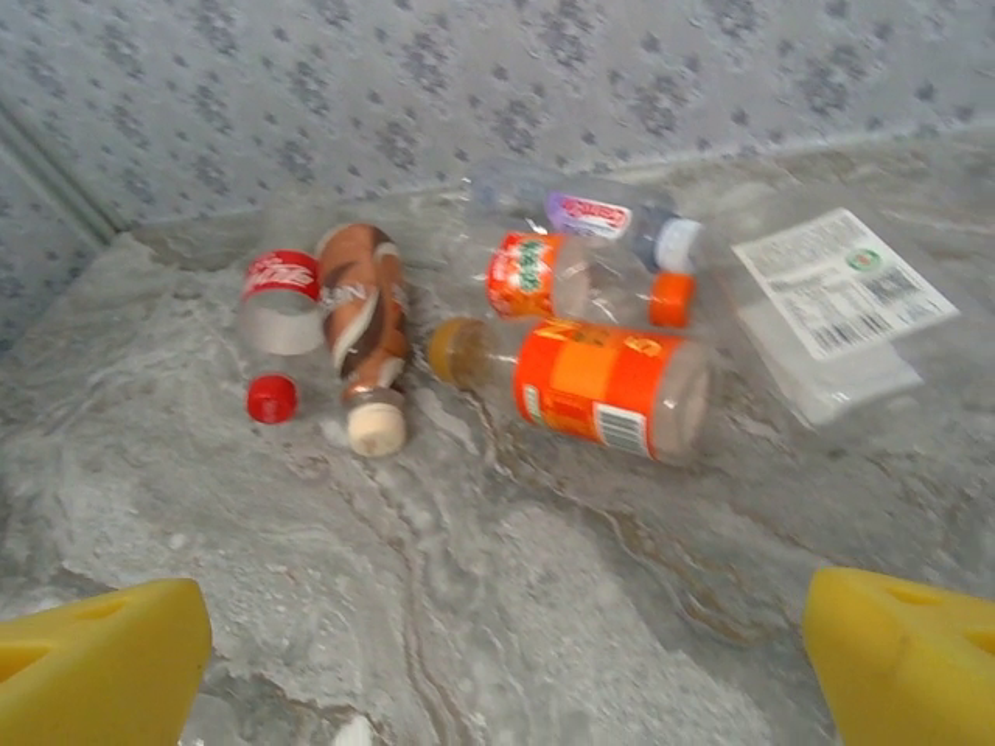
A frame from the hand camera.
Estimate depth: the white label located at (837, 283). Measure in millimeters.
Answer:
278 mm
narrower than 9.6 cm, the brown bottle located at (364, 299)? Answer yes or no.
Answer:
yes
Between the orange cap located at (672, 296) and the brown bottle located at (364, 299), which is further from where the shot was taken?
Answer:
the brown bottle
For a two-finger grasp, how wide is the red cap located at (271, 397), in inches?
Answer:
1.1 in
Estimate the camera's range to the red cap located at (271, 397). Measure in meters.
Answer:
0.364 m
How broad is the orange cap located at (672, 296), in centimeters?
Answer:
2.2 cm
